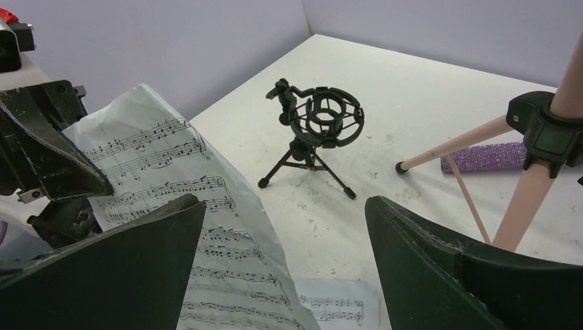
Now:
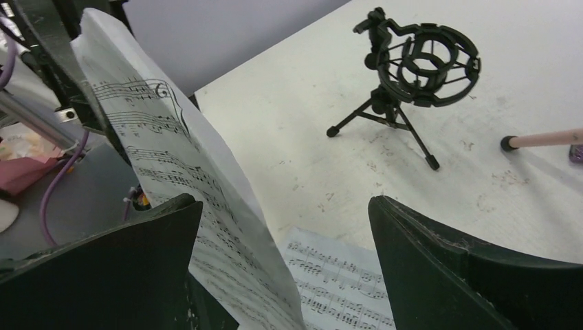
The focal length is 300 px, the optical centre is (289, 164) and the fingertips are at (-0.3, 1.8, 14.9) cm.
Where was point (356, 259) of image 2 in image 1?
[304, 289]
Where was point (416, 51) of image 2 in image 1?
[316, 108]
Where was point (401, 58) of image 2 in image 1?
[306, 114]
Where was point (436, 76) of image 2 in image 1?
[334, 124]
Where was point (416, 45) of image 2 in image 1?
[315, 103]
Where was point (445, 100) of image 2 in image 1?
[345, 141]
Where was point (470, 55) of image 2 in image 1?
[355, 106]
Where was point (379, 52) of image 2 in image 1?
[289, 111]
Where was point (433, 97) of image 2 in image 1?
[335, 140]
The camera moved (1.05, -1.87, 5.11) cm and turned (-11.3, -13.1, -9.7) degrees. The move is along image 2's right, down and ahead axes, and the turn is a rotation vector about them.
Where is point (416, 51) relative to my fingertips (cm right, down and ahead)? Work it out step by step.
Match in image 1: (316, 108)
Lens distortion: small
Corrected for the turn = (316, 108) rotated by (11.3, 13.1, 9.7) degrees = (407, 51)
Disparity in x = 407 - 416 = -9 px, too small to triangulate
Estimated depth ≈ 31.6 cm
Right of the camera ≈ 13.5 cm
Down from the camera ≈ -12.0 cm
From the fingertips = (right, down, depth) - fingertips = (13.5, -12.0, 31.6) - (-0.3, 1.8, 14.9) = (13.8, -13.8, 16.7) cm
Would closing now pinch that exact spot? no
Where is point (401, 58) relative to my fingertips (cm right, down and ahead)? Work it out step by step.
Match in image 1: (306, 114)
Lens distortion: small
Corrected for the turn = (306, 114) rotated by (11.3, 13.1, 9.7) degrees = (394, 57)
Disparity in x = 394 - 401 = -7 px, too small to triangulate
Estimated depth ≈ 30.8 cm
Right of the camera ≈ 11.7 cm
Down from the camera ≈ -11.0 cm
From the fingertips = (right, down, depth) - fingertips = (11.7, -11.0, 30.8) - (-0.3, 1.8, 14.9) = (12.0, -12.8, 15.9) cm
Would closing now pinch that exact spot? no
